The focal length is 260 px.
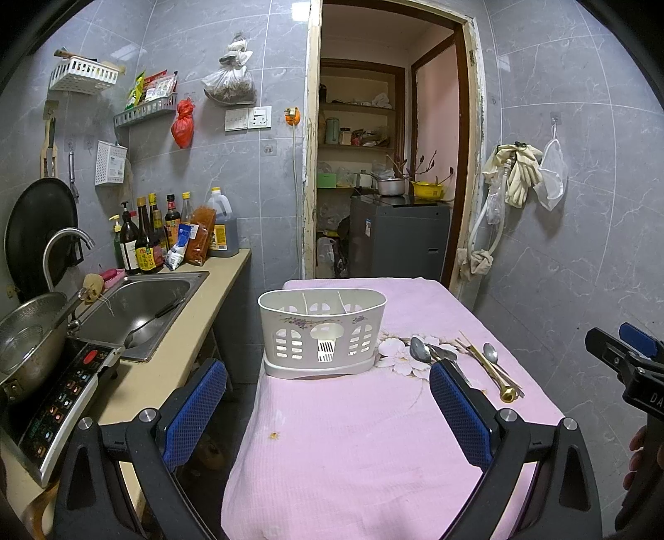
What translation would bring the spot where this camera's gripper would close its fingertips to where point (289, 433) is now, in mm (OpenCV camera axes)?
(-51, 155, 168)

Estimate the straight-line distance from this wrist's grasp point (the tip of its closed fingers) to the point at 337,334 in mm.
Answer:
230

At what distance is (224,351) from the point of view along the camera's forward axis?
1.145 m

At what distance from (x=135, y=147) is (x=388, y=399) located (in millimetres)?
1209

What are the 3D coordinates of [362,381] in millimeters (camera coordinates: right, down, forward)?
(56, 149, 394)

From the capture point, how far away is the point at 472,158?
88.7 cm

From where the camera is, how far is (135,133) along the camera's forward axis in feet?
2.202

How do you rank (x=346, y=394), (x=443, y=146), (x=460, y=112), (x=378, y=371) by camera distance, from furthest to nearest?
(x=443, y=146)
(x=460, y=112)
(x=378, y=371)
(x=346, y=394)

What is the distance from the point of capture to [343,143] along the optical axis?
1.942 meters

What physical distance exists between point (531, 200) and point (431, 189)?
750mm

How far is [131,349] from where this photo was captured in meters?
0.392

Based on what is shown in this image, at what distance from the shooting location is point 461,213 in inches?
40.73

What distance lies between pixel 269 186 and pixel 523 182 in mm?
977

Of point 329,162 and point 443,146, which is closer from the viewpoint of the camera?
point 443,146

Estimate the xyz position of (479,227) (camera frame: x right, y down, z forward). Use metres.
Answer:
(0.651, -0.270, 0.942)

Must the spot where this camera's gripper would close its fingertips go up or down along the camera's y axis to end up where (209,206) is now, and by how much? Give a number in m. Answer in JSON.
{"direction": "up", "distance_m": 0.330}

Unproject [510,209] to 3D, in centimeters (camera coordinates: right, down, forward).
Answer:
(77.3, -34.2, 84.4)

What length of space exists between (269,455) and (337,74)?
253.2cm

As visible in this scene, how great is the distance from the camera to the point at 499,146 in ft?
2.384

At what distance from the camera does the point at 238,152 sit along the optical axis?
793 mm

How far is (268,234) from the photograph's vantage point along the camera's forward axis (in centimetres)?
94.8

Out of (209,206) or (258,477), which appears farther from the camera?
(209,206)

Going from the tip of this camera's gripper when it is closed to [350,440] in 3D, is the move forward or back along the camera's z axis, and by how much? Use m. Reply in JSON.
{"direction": "forward", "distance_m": 0.160}

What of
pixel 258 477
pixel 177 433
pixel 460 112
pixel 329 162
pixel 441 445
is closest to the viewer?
pixel 177 433

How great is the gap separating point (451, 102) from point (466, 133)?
558mm

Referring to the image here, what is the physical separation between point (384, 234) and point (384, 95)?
1477 mm

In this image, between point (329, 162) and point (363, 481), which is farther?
point (329, 162)
